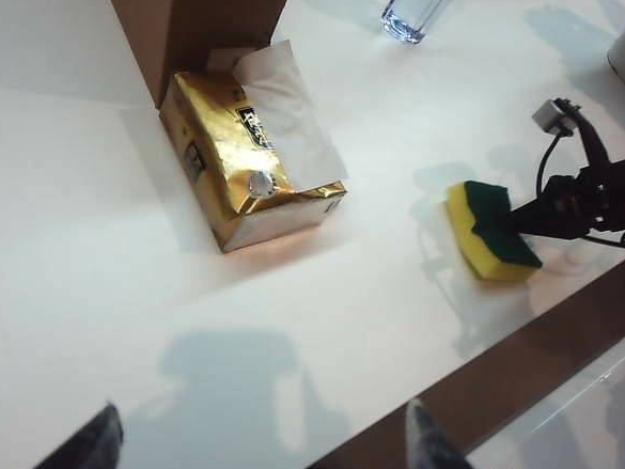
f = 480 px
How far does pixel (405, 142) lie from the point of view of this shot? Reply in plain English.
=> Close to 0.531 m.
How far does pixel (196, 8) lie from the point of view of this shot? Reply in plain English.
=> Close to 0.339 m.
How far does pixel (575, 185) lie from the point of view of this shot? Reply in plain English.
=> Close to 0.432 m.
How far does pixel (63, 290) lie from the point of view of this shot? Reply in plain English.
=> Close to 0.324 m.
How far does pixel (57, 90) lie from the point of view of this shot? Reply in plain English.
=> Close to 0.389 m.
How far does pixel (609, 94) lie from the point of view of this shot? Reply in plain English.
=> Close to 0.781 m.
